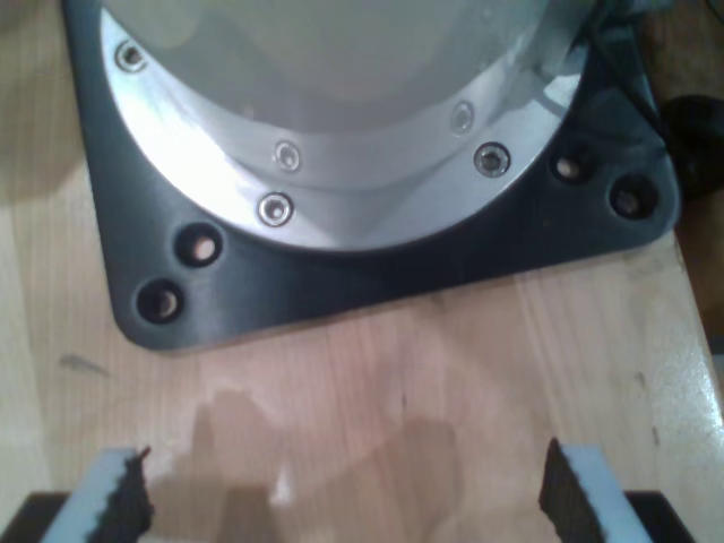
Give the depth of the spot at (50, 281) relative to the camera.
A. 7.3 inches
B. 15.4 inches
A
Work out how far the black mounting plate at (373, 277) is from the camera's viewpoint.
A. 7.0 inches
B. 4.6 inches
A
the depth at the spot at (386, 422)?
A. 10.6 inches
B. 7.0 inches
B
